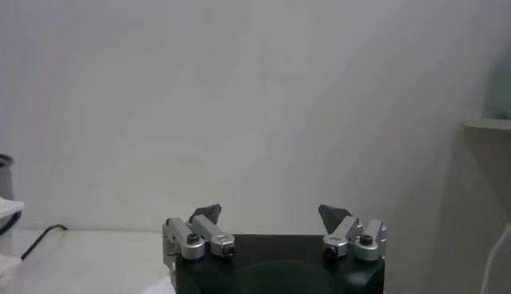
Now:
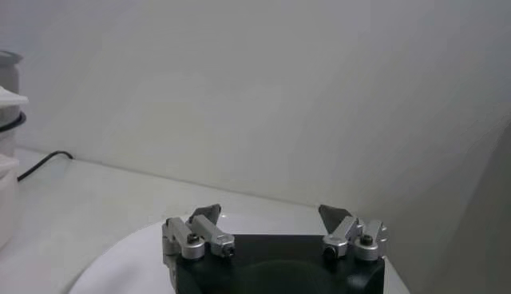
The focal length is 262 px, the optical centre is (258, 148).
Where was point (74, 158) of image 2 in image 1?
[69, 229]
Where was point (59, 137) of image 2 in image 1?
[53, 210]
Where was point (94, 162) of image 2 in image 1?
[90, 229]
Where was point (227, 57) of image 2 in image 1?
[199, 114]
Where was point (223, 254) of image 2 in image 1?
on the gripper
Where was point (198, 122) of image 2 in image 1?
[182, 175]
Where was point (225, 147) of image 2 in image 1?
[211, 194]
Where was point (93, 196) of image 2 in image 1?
[92, 266]
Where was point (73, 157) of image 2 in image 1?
[67, 228]
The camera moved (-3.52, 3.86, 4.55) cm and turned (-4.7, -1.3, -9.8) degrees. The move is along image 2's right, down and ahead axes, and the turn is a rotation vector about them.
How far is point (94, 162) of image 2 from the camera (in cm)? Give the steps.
Same point in image 1: (90, 229)
Lens distortion: small
With the camera's turn undone = (90, 229) rotated by (4.7, 1.3, 9.8) degrees = (92, 177)
Parallax in y = 177 - 162 = 15 px
Pixels from centre = 177 - 148 = 29 px
Depth = (focal length × move down - pixels from centre × move ahead) / parallax = (262 × 3.86 - 29 × 4.55) / 15 = (1011.32 - 131.95) / 15 = 879.37 / 15 = 58.6 cm
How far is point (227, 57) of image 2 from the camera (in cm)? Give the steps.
Same point in image 1: (199, 114)
Lens distortion: small
With the camera's turn undone = (199, 114) rotated by (4.7, 1.3, 9.8) degrees = (213, 83)
Parallax in y = 83 - 57 = 26 px
Pixels from centre = 83 - 148 = -65 px
Depth = (focal length × move down - pixels from centre × move ahead) / parallax = (262 × 3.86 - (-65) × 4.55) / 26 = (1011.32 - (-295.75)) / 26 = 1307.07 / 26 = 50.3 cm
